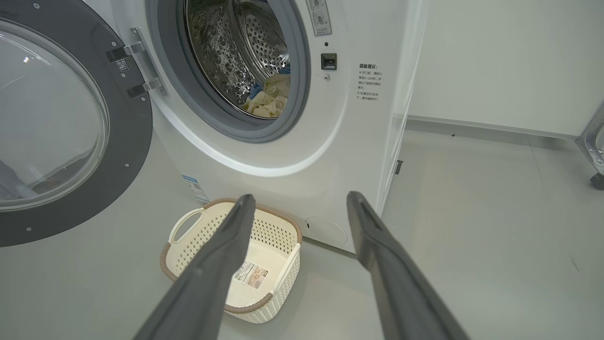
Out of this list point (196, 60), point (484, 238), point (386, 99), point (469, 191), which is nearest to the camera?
point (386, 99)

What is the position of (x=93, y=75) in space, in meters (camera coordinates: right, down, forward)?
(-0.357, -0.160, 0.392)

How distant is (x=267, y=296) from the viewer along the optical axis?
0.398 meters

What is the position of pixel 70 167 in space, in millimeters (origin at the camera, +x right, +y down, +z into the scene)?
(-406, -2, 400)

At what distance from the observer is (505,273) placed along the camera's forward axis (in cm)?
51.8

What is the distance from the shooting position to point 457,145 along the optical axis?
877 mm

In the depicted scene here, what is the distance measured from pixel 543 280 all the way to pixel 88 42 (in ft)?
3.324

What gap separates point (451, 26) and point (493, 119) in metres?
0.371

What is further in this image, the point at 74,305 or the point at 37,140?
the point at 74,305

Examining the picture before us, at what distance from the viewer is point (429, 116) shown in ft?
2.969

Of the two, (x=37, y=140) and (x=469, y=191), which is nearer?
(x=37, y=140)

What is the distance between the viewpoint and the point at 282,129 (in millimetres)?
430

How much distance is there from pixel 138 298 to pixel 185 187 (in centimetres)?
40.5

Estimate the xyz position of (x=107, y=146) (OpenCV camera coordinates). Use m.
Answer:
(-0.372, -0.042, 0.443)

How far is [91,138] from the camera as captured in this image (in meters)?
0.420

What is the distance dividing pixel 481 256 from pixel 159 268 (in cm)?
82.5

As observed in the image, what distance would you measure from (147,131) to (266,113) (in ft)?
0.894

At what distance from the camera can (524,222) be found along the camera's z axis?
60.7 cm

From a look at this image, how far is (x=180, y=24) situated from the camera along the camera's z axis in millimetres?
445

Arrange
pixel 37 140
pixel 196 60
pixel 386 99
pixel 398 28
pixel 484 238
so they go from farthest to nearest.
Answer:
pixel 484 238 > pixel 196 60 > pixel 37 140 > pixel 386 99 > pixel 398 28

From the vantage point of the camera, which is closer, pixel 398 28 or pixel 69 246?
pixel 398 28

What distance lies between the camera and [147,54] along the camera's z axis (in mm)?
455

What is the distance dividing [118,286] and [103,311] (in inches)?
2.46
